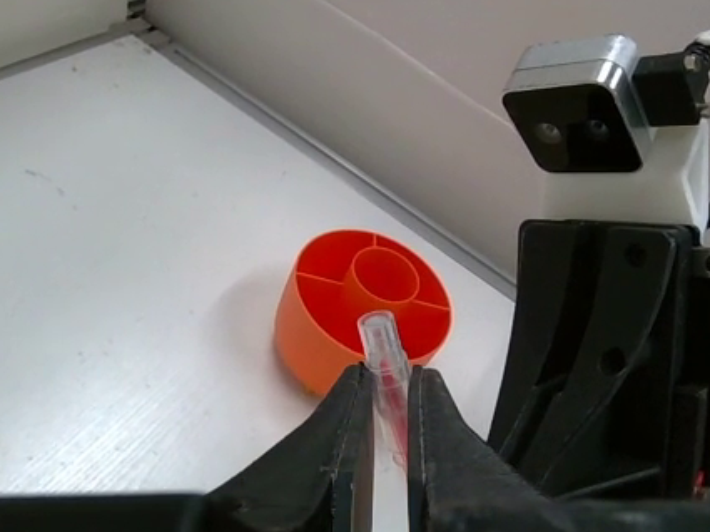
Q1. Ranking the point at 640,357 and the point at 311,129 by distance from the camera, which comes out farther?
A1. the point at 311,129

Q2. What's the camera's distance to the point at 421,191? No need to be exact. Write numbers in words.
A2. eighty-seven centimetres

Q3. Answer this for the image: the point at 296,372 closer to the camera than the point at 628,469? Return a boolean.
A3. false

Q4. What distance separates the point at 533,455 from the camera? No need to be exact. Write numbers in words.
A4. eighteen centimetres

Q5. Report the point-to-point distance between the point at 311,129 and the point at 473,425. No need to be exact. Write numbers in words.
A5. forty-six centimetres

